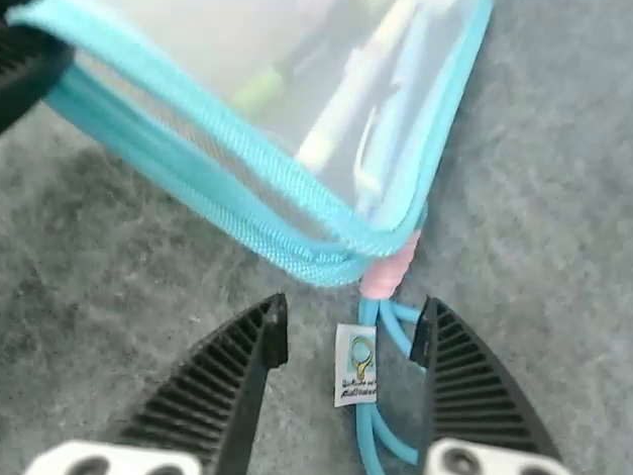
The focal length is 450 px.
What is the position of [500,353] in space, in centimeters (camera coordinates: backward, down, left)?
(-20.3, 5.2, -8.2)

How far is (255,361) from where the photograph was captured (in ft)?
0.354

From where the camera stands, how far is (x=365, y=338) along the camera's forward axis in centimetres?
18.6

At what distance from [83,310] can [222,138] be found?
0.311ft

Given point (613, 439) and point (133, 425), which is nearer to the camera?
point (133, 425)

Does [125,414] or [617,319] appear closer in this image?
[125,414]

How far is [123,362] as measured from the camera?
0.173 meters

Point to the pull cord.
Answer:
[372,431]

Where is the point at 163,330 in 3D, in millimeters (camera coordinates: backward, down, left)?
(-179, 36, 60)

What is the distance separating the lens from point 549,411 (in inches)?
7.83

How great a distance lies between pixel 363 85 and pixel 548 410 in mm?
165

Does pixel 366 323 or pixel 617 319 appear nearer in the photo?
pixel 366 323

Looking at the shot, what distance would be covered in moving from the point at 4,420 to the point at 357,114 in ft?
0.577

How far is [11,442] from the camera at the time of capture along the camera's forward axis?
15.8 centimetres

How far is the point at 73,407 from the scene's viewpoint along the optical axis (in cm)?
16.5

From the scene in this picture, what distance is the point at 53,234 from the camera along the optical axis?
0.600 feet

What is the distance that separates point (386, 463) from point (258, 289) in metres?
0.085

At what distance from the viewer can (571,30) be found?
0.282 meters
